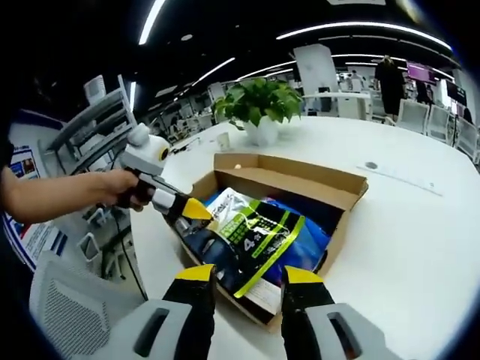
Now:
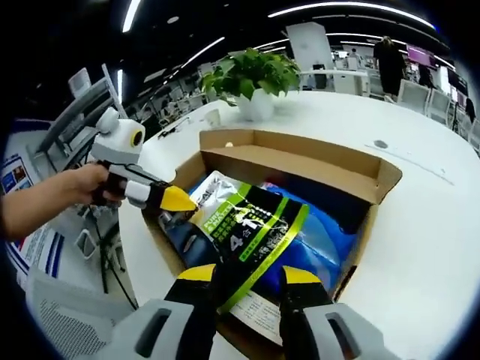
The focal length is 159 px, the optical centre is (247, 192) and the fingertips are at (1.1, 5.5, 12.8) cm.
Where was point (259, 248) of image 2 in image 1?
[267, 248]
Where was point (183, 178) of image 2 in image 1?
[199, 192]
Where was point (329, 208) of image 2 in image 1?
[316, 217]
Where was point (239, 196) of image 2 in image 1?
[250, 209]
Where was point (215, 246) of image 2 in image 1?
[231, 247]
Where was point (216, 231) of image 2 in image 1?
[232, 236]
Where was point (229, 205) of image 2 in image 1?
[242, 216]
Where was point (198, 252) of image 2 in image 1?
[216, 252]
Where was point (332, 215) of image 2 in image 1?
[318, 223]
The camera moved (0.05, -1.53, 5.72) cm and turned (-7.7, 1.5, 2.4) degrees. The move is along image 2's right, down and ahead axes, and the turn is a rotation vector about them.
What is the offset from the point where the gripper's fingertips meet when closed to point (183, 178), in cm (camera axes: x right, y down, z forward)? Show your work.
Same point in image 1: (199, 192)
Lens distortion: too large to triangulate
Estimated depth ≈ 27.5 cm
Right of the camera ≈ -11.7 cm
Down from the camera ≈ -2.5 cm
From the fingertips = (right, down, depth) − fingertips = (-11.7, -2.5, 27.5) − (1.1, 5.5, 12.8) = (-12.8, -8.0, 14.7) cm
If I closed now, would that point be between the fingertips? no
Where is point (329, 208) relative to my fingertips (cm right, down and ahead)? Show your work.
Same point in image 1: (316, 217)
Lens distortion: too large to triangulate
Estimated depth ≈ 14.5 cm
Right of the camera ≈ 8.3 cm
Down from the camera ≈ 1.6 cm
From the fingertips = (right, down, depth) − fingertips = (8.3, 1.6, 14.5) − (1.1, 5.5, 12.8) = (7.2, -3.9, 1.7) cm
If I closed now, would that point be between the fingertips? no
